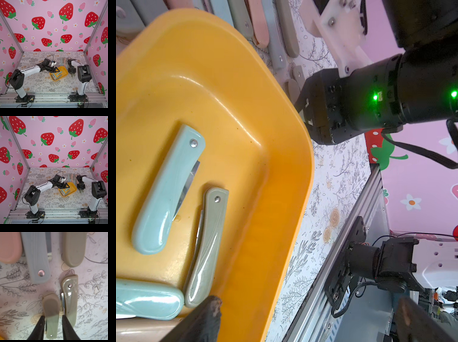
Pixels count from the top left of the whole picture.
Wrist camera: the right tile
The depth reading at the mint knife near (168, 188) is 15.8 cm.
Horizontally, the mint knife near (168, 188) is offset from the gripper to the left.
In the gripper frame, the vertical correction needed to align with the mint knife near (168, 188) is 1.7 cm up.
